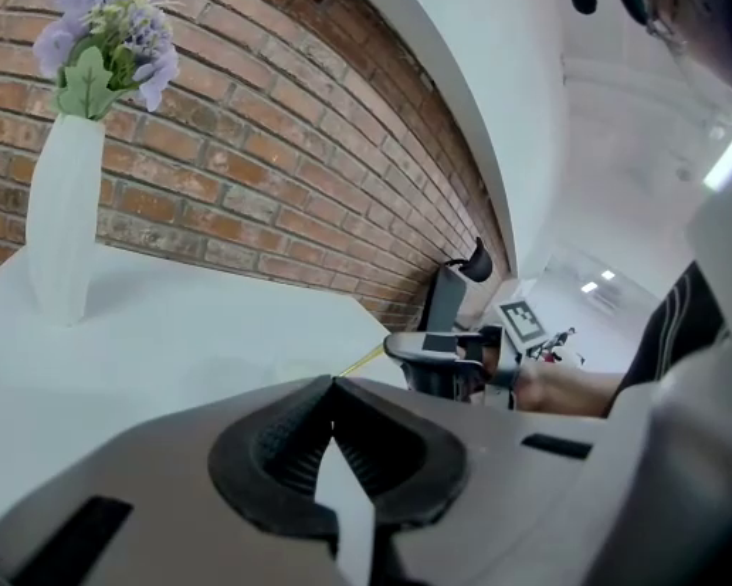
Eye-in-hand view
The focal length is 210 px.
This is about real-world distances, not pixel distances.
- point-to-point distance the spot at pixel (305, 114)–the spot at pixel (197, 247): 36 cm
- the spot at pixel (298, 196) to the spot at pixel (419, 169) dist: 42 cm
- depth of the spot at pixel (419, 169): 63 cm
